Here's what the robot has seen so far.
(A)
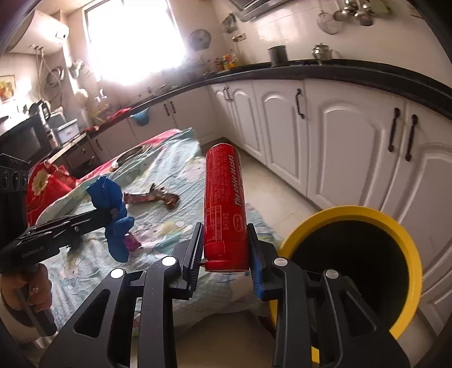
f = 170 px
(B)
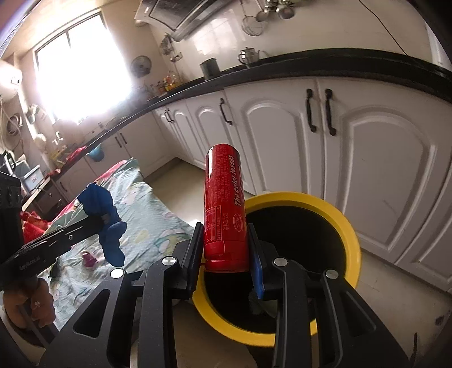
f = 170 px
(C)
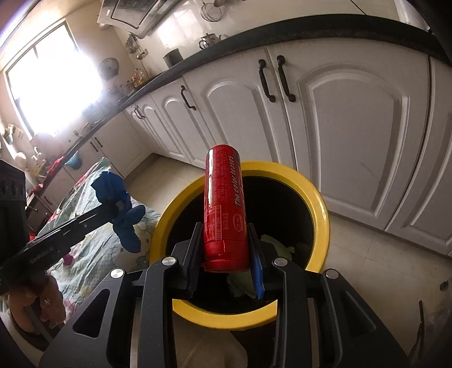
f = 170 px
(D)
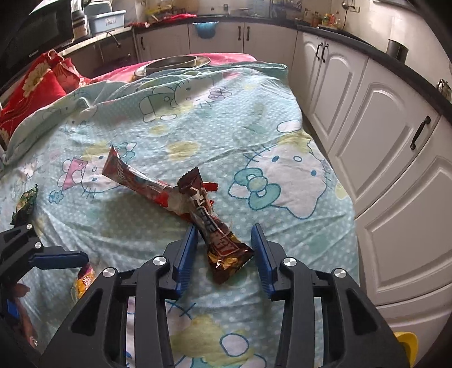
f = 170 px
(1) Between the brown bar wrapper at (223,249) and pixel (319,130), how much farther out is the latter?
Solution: By about 0.805 meters.
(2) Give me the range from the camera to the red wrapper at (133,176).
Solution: The camera is 0.128 meters from the red wrapper at (133,176).
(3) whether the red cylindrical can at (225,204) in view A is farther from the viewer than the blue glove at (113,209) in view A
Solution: No
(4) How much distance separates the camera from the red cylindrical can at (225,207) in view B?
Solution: Estimated at 0.105 meters.
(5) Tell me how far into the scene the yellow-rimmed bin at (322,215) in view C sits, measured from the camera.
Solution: It's 0.189 meters away.
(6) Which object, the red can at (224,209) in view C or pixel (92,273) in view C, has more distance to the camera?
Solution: The more distant is pixel (92,273) in view C.
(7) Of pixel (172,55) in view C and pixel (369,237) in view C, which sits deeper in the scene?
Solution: Pixel (172,55) in view C is deeper.
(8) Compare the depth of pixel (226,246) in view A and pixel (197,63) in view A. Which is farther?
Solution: Pixel (197,63) in view A is the farther one.
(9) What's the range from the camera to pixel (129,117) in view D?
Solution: Maybe 0.215 meters.
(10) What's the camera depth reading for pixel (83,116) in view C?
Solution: 1.477 meters, roughly.
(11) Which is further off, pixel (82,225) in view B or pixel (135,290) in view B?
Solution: The farther one is pixel (82,225) in view B.
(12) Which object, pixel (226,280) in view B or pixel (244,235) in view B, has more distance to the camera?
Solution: My answer is pixel (226,280) in view B.
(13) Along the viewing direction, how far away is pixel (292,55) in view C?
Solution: About 0.295 meters from the camera.
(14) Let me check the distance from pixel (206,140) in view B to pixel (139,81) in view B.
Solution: 1.623 meters or so.
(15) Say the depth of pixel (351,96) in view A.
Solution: It's 0.366 meters away.
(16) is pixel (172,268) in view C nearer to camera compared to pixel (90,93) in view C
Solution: Yes
